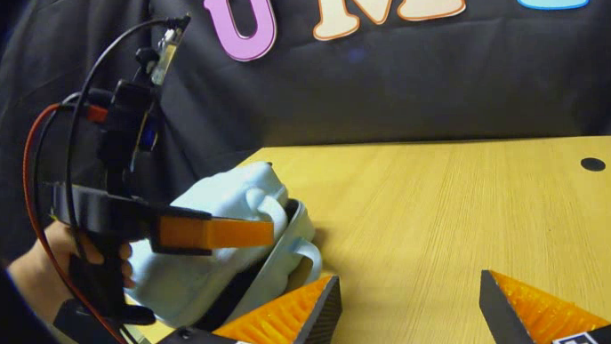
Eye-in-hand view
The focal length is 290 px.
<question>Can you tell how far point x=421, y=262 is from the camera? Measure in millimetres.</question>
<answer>~366 millimetres.</answer>
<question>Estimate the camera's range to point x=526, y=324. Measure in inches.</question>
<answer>~2.7 inches.</answer>
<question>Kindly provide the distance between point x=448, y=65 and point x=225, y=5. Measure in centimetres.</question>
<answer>~71.1 centimetres.</answer>
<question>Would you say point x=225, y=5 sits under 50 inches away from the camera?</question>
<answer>Yes.</answer>
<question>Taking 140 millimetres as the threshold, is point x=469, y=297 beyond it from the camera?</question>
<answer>Yes.</answer>
